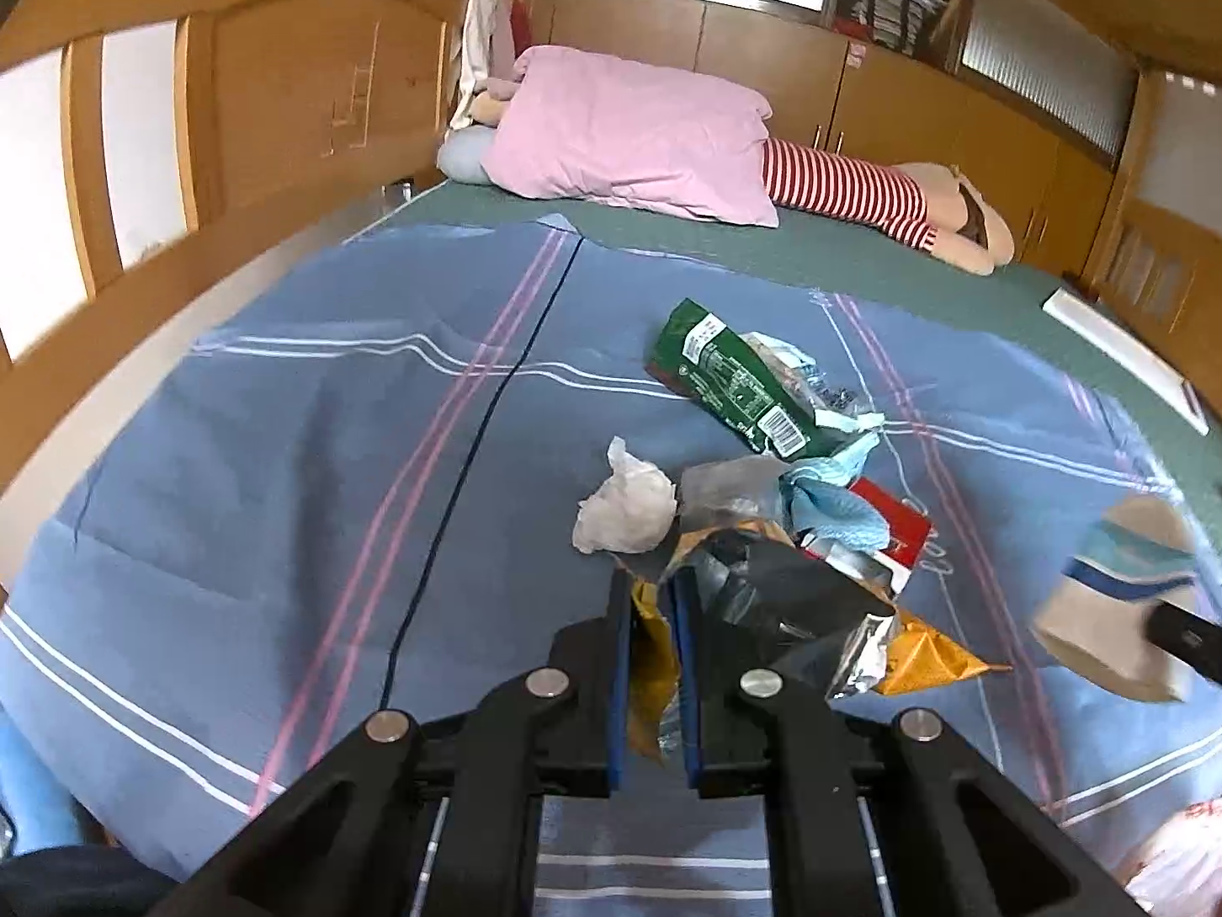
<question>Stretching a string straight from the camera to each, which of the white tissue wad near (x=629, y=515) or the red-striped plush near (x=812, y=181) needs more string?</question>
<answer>the red-striped plush</answer>
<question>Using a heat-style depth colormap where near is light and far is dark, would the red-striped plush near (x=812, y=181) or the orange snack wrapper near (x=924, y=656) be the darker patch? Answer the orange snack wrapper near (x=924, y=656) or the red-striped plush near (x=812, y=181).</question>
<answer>the red-striped plush</answer>
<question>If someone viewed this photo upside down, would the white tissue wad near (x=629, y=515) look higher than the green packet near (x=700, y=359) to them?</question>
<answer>yes</answer>
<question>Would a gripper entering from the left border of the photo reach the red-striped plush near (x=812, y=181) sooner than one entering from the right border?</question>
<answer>no</answer>
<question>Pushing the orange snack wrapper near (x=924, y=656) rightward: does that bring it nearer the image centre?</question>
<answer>no</answer>
